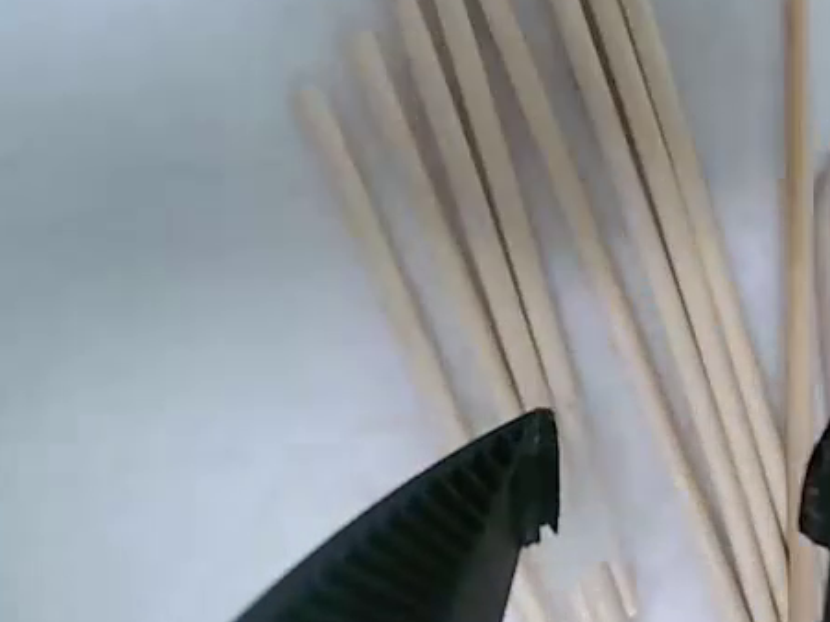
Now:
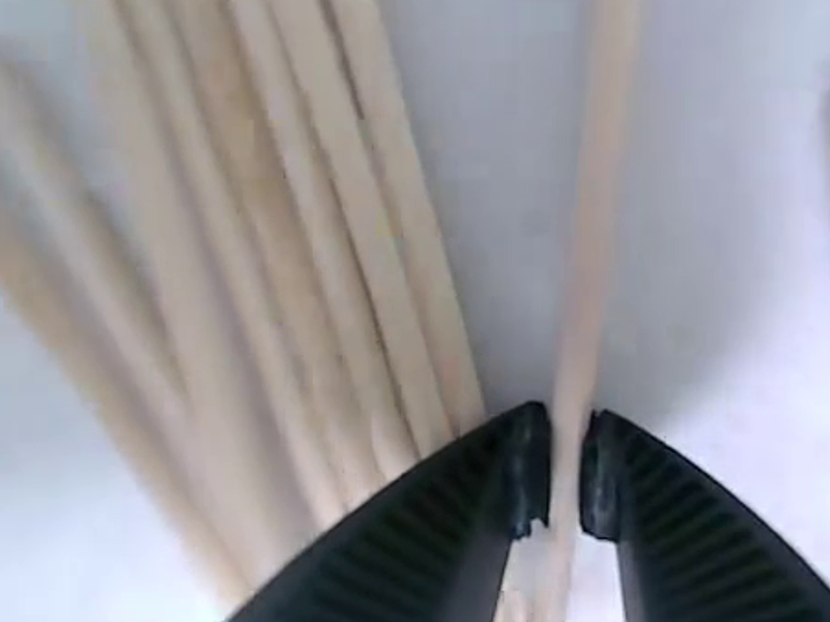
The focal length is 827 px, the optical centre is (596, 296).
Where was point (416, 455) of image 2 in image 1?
[523, 413]
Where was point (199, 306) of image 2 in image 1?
[397, 289]
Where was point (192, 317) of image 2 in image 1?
[391, 296]
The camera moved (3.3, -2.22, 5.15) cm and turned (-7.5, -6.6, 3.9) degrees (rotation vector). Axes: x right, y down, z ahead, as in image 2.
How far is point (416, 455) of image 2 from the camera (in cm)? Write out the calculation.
In image 1: (523, 413)
Lens distortion: small
Without the rotation = (523, 413) rotated by (7.5, 6.6, -3.9) degrees = (623, 305)
Disparity in x = 623 - 416 = 207 px
Pixels from centre = 623 - 596 = 27 px
Depth = (focal length * move right - pixels from centre * move ahead) / disparity = (827 * 3.3 - 27 * 5.15) / 207 = (2729.1 - 139.05) / 207 = 2590.05 / 207 = 12.5 cm
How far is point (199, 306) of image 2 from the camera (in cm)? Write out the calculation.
In image 1: (397, 289)
Lens distortion: small
Without the rotation = (397, 289) rotated by (7.5, 6.6, -3.9) degrees = (491, 191)
Disparity in x = 491 - 199 = 292 px
Pixels from centre = 491 - 596 = -105 px
Depth = (focal length * move right - pixels from centre * move ahead) / disparity = (827 * 3.3 - (-105) * 5.15) / 292 = (2729.1 - (-540.75)) / 292 = 3269.85 / 292 = 11.2 cm
